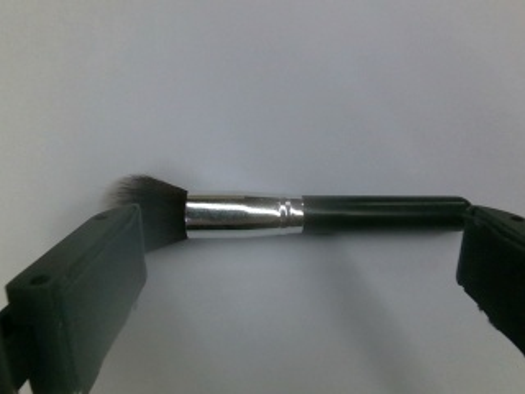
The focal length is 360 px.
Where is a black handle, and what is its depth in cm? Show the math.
Position in the image: (360, 212)
Endpoints: (386, 197), (386, 229)
Size in pixels = 229 - 197 = 32 px
Actual size ~ 1.4 cm
Depth = focal length * actual size / size in pixels = 360 * 1.4 / 32 = 15.7 cm
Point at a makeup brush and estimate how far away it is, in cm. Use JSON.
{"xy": [182, 215], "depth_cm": 14.9}
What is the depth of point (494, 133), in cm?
18.2
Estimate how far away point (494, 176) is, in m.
0.177
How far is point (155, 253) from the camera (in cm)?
16.5
